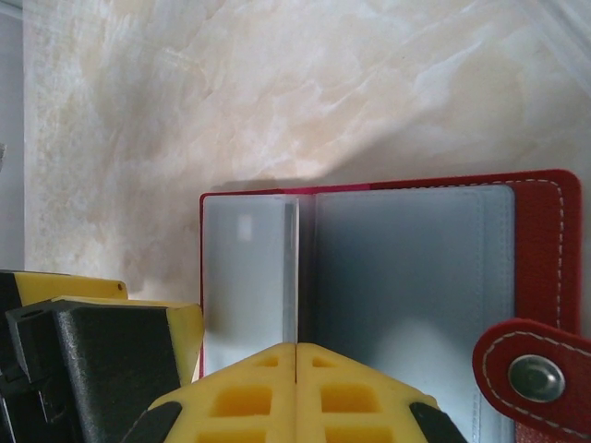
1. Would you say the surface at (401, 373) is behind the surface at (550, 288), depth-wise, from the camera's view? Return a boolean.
true
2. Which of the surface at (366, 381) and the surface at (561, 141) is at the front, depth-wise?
the surface at (366, 381)
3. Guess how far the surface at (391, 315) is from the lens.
119 millimeters
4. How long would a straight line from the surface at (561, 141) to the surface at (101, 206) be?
324 millimeters
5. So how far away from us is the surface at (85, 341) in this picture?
115 millimeters
